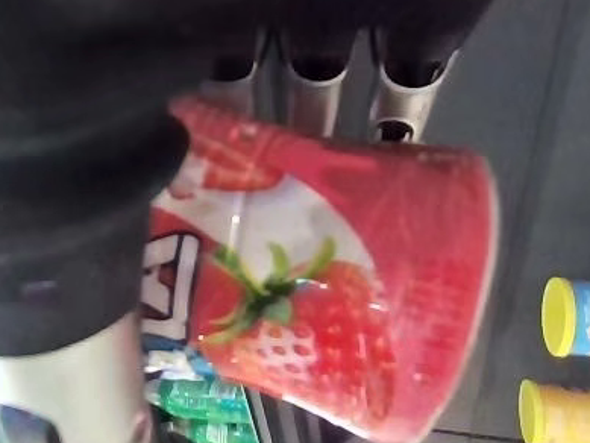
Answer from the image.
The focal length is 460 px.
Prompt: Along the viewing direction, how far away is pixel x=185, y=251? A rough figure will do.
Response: The depth is 0.09 m.

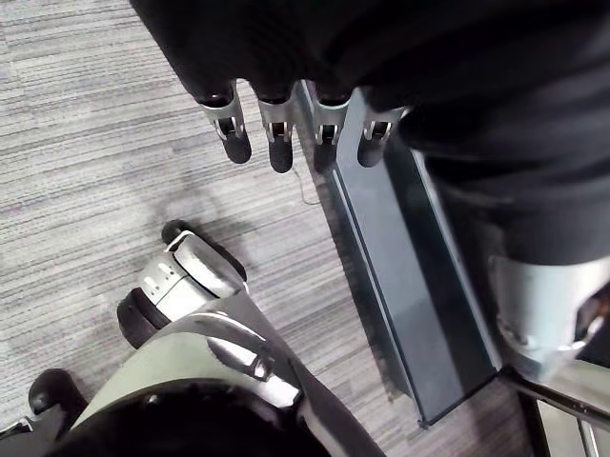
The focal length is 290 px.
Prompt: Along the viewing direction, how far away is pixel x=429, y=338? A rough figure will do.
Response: The depth is 0.53 m.

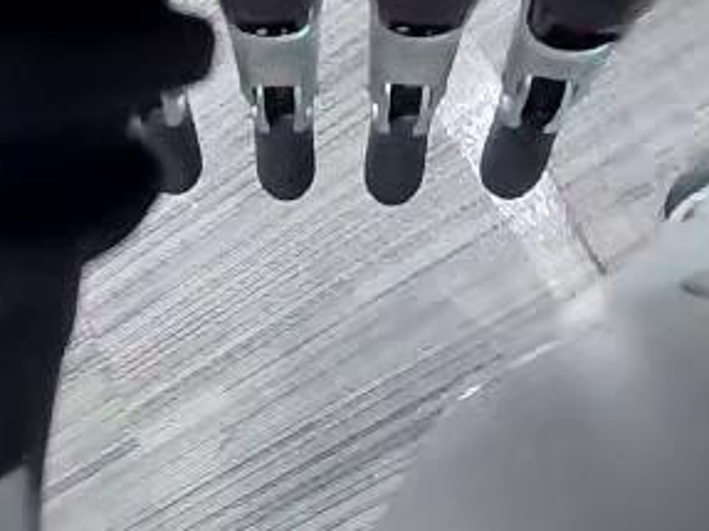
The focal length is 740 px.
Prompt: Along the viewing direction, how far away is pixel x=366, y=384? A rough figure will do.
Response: The depth is 0.63 m.

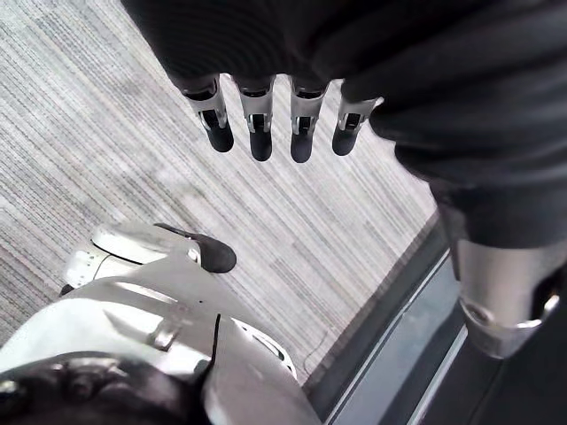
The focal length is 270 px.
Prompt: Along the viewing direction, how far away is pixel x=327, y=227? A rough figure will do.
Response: The depth is 0.66 m.

